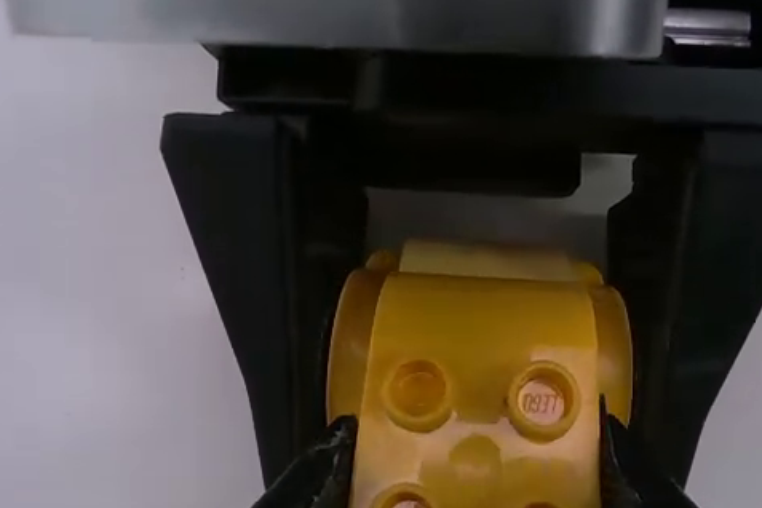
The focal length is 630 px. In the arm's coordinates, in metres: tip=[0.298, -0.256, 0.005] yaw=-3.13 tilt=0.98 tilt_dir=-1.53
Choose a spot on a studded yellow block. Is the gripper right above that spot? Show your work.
Studded yellow block: at (472, 376)
Where the gripper would land: (465, 452)
Error right in the image ~ 0.002 m
Error up in the image ~ 0.008 m
Image right, in the arm's axes = (cos(yaw), sin(yaw)) = (cos(-3.13), sin(-3.13)) = (-1.000, -0.012)
Image up, in the arm's axes = (-sin(yaw), cos(yaw)) = (0.012, -1.000)
Move = error right * image right + error up * image up = 0.002 * (-1.000, -0.012) + 0.008 * (0.012, -1.000) = (-0.002, -0.008) m
Goal = tip + move = (0.298, -0.256) + (-0.002, -0.008) = (0.296, -0.264) m
Distance to move = sqrt((-0.002)**2 + (-0.008)**2) = 0.008 m
Lined up (within 0.02 m)? 0.008 < 0.02, so yes
